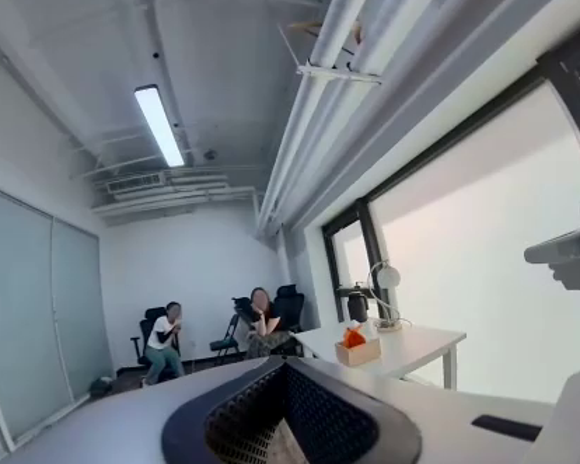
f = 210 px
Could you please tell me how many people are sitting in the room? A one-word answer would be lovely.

Two

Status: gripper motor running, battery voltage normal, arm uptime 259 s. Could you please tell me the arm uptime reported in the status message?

It is 259 s.

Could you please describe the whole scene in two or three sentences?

This is a wide-angle view of a bright room with pale walls, exposed pipes along the ceiling and tall windows on the right. Some people are seated on chairs near the back wall, and a table by the windows holds a desk lamp and a small box with something bright in it. In the foreground, an open basket rests on a light surface.

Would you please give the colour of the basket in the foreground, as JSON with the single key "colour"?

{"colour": "black"}

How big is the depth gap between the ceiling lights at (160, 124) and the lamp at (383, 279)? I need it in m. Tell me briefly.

Approximately 0.63 m.

